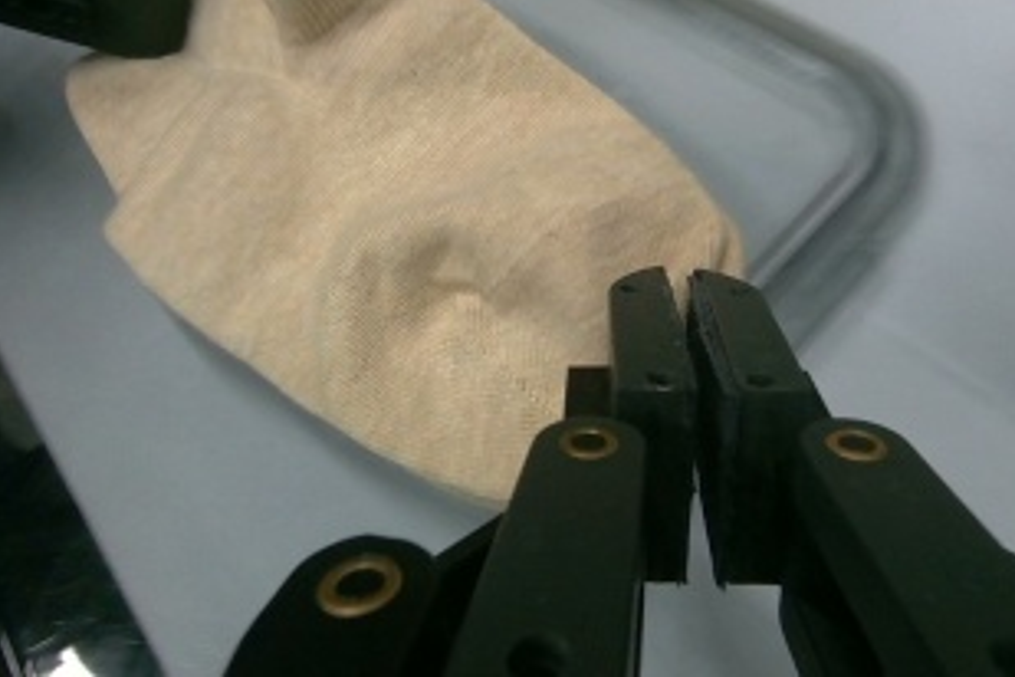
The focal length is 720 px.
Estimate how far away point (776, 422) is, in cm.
7.1
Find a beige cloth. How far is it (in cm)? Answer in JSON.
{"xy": [399, 195], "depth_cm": 12.9}
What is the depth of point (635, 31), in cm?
17.1
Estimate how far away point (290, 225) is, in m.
0.138
